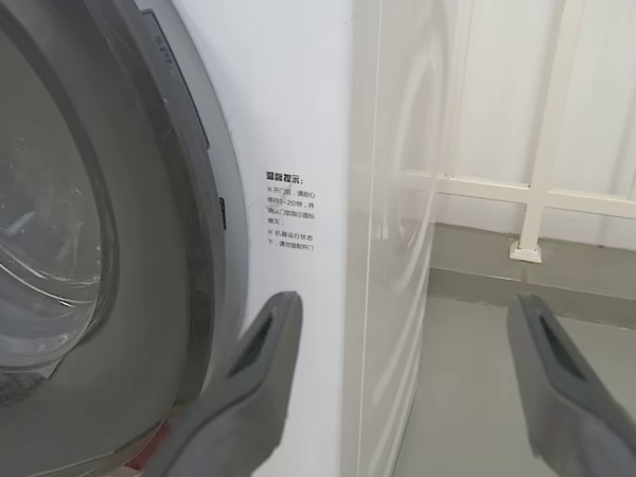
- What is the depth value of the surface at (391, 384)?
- The surface at (391, 384) has a depth from the camera of 22.6 inches.
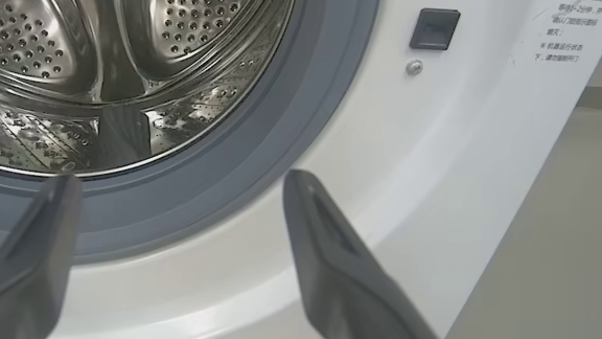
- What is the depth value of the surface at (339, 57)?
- The surface at (339, 57) has a depth from the camera of 11.1 inches.
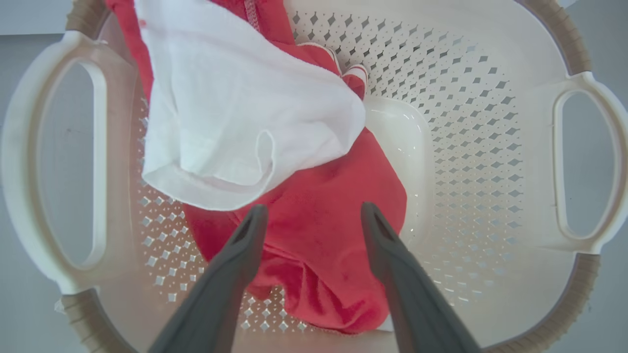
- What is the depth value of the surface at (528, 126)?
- The surface at (528, 126) has a depth from the camera of 6.5 inches.
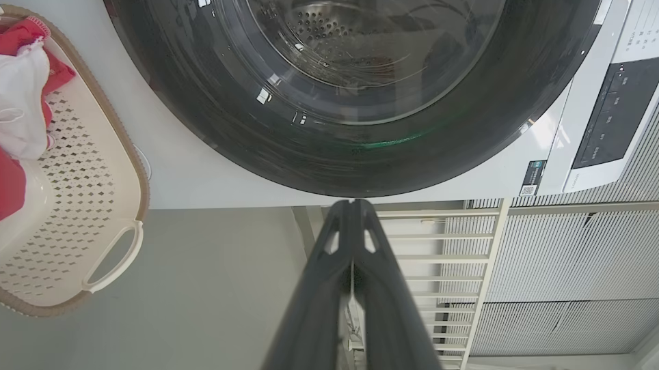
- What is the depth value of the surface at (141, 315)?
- The surface at (141, 315) has a depth from the camera of 27.4 inches.
